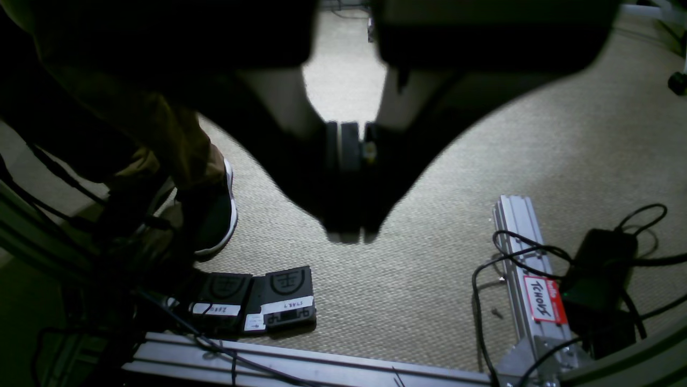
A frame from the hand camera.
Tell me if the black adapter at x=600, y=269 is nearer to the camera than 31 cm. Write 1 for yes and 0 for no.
0
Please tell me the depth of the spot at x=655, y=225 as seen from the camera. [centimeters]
Approximately 62.9 cm.
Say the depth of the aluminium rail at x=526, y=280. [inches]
Maybe 20.7 in.
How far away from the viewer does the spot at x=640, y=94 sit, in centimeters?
90.6 cm from the camera.
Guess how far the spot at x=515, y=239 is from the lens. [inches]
It's 23.4 in away.
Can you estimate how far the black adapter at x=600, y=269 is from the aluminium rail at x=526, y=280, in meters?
Looks like 0.131 m.
